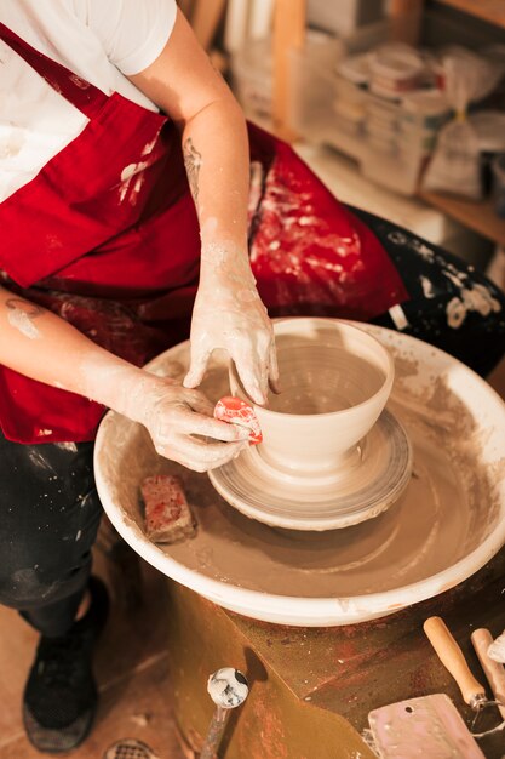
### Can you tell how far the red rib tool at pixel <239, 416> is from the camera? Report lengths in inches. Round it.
Roughly 55 in from the viewpoint.

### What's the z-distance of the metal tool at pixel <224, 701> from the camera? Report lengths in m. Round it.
That's 1.34 m.

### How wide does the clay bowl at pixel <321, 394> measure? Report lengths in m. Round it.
Around 0.18 m across.

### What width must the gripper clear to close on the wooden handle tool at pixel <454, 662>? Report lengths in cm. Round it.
That'd be about 2 cm.

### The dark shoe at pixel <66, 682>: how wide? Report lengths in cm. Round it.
Around 9 cm across.

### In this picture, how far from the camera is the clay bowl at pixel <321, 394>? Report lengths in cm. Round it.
157 cm.

